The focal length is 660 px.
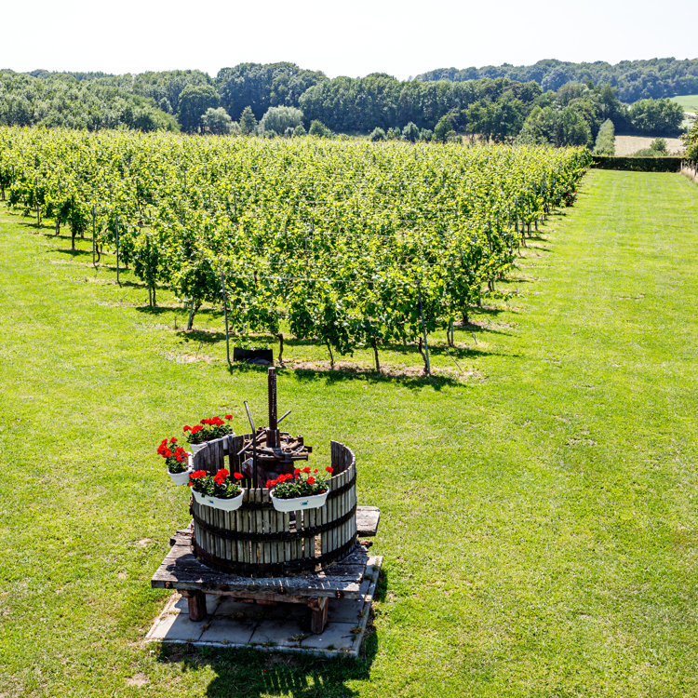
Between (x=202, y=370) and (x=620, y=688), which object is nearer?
(x=620, y=688)

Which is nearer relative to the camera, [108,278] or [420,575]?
[420,575]

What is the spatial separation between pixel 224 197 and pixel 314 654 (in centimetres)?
2534

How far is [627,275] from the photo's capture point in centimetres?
2934

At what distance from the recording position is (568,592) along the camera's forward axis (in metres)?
8.48

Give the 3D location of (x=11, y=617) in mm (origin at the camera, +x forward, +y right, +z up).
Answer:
(7730, -3938, -3134)

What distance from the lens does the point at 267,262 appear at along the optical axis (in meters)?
18.9

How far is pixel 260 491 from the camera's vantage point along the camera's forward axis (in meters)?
7.08

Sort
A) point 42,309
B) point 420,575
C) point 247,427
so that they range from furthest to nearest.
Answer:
1. point 42,309
2. point 247,427
3. point 420,575

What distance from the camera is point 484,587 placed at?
8.51 metres

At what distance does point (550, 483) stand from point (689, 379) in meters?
7.82

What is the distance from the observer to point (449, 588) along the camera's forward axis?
851cm

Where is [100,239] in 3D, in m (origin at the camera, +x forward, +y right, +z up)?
(26.05, -9.79, 4.30)

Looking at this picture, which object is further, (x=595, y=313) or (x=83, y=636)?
(x=595, y=313)

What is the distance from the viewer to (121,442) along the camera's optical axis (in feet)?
39.9

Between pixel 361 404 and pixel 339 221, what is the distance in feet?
35.9

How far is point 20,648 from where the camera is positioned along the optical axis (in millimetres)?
7246

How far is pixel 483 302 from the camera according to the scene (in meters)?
25.2

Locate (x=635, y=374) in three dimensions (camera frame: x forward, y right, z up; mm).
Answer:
(17094, 7387, -661)

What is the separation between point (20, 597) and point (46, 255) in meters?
22.9

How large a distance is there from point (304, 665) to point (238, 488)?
203 cm

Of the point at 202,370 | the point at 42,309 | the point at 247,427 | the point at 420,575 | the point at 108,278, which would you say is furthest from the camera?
the point at 108,278

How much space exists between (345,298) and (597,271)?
58.6 ft
